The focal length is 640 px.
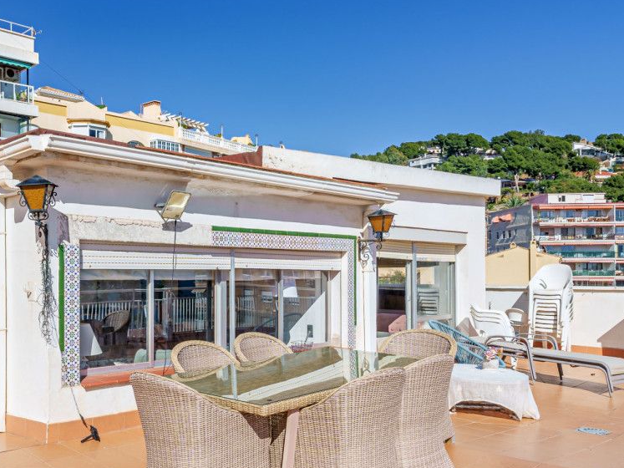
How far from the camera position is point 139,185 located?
22.0 ft

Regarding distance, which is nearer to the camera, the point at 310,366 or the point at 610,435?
the point at 310,366

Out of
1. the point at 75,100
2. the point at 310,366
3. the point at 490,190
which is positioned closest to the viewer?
the point at 310,366

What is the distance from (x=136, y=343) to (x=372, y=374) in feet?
11.5

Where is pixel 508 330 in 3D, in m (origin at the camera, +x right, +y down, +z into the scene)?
(3.08, 1.69, 12.13)

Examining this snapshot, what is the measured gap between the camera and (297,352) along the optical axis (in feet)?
20.4

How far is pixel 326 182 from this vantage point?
29.3 feet

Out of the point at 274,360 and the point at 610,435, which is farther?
the point at 610,435

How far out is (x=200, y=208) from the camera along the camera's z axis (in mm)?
7444

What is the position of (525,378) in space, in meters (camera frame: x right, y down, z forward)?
(2.28, 1.70, 8.22)

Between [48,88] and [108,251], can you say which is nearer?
[108,251]

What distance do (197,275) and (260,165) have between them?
342 cm

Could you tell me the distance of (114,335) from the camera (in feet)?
21.6

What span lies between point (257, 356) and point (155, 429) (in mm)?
2488

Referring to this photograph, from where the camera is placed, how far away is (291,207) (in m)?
8.86

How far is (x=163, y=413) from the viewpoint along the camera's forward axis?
12.6 ft

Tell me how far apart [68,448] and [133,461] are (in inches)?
29.2

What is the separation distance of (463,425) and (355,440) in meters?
4.00

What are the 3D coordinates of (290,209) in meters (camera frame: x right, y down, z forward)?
(-0.38, -0.31, 8.83)

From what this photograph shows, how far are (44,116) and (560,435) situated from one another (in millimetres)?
35195

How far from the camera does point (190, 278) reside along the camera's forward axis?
7.44 m

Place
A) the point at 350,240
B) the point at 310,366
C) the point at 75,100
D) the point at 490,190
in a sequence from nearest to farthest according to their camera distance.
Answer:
1. the point at 310,366
2. the point at 350,240
3. the point at 490,190
4. the point at 75,100

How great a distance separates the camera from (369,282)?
10.3 m
